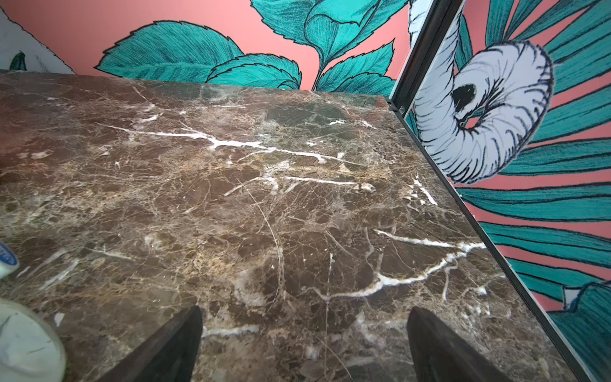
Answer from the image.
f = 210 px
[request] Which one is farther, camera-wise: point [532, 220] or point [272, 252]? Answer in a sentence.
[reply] Point [532, 220] is more distant.
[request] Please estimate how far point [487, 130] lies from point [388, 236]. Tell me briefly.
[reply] roughly 22 cm
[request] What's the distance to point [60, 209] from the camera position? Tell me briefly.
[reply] Approximately 19 cm.
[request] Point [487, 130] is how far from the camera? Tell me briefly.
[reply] Roughly 29 cm from the viewpoint.
